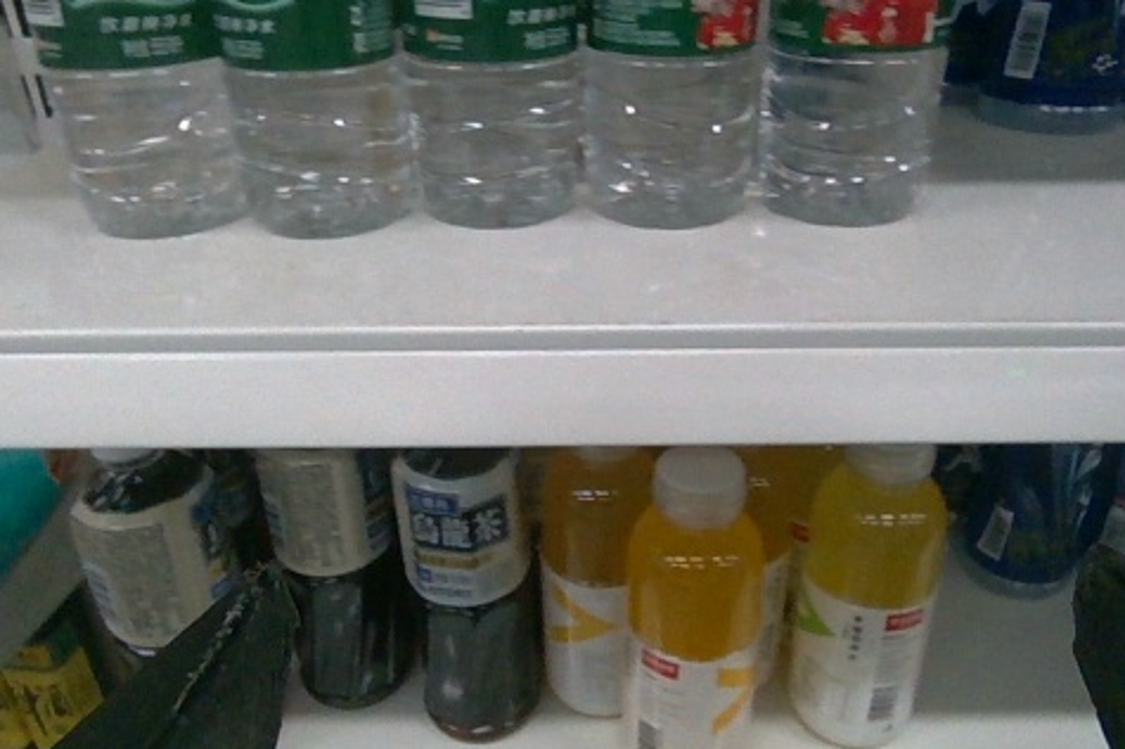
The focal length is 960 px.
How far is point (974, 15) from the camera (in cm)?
48.9
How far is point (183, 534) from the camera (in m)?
0.427
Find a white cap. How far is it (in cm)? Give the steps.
Pixel: (699, 479)
Edges: (654, 488), (747, 488)
Apparent size = 747 − 654 = 93 px
True size ≈ 4.0 cm
Depth = focal length × true size ÷ apparent size = 960 × 4.0 ÷ 93 = 41.3 cm
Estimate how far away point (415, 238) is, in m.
0.353
